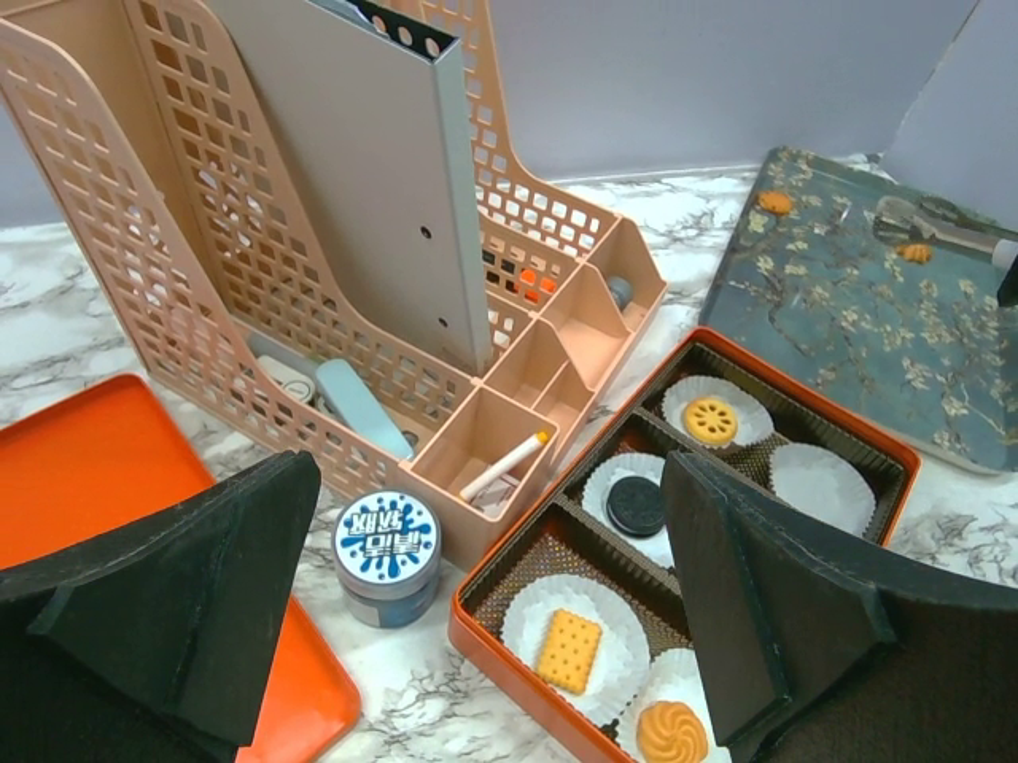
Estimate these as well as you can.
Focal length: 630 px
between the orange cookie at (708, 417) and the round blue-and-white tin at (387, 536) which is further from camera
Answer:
orange cookie
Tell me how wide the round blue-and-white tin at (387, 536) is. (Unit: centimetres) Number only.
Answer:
6.0
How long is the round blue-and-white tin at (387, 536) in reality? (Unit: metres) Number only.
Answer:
0.085
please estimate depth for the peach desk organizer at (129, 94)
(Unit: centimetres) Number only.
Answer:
37.9
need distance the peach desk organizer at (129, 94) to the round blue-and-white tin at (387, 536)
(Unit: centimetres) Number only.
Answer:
31.3
